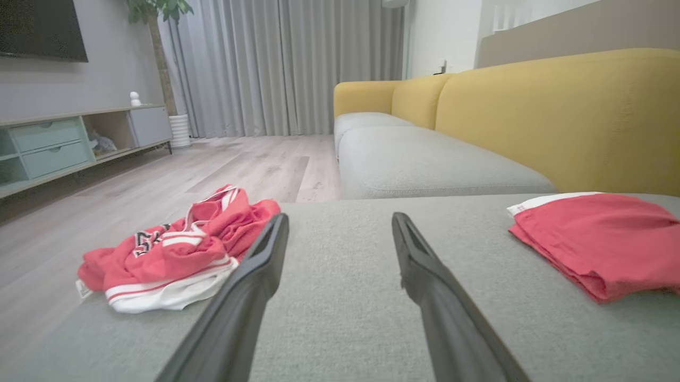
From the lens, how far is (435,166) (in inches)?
29.17

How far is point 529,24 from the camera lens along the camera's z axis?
120.2cm

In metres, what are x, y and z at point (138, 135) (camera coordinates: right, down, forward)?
(-1.734, -0.582, 2.177)

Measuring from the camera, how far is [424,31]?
2591mm

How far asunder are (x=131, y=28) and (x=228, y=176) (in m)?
2.124

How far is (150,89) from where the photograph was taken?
109.97 inches

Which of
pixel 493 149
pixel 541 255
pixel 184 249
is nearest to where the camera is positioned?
pixel 184 249

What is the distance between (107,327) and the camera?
0.239 meters

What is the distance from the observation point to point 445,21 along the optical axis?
2085 millimetres

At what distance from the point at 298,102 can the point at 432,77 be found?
2.230 metres

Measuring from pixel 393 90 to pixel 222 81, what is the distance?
2298 mm

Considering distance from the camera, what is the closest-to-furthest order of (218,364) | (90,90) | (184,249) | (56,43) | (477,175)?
(218,364), (184,249), (477,175), (56,43), (90,90)

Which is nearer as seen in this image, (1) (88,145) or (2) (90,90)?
(1) (88,145)

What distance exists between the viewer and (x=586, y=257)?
25.1 centimetres

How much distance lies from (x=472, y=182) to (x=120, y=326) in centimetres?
72.4

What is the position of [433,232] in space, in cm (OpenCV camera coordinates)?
(12.7, 4.1, 35.4)

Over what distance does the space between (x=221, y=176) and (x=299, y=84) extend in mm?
2136

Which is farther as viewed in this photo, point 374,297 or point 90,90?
point 90,90

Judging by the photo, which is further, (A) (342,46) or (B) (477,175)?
(A) (342,46)

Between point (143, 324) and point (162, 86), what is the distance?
11.173 ft

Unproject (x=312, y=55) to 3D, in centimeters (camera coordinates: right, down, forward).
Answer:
(-35.9, -192.7, 337.3)

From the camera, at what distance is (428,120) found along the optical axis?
172.9 centimetres

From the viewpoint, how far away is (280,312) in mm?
242
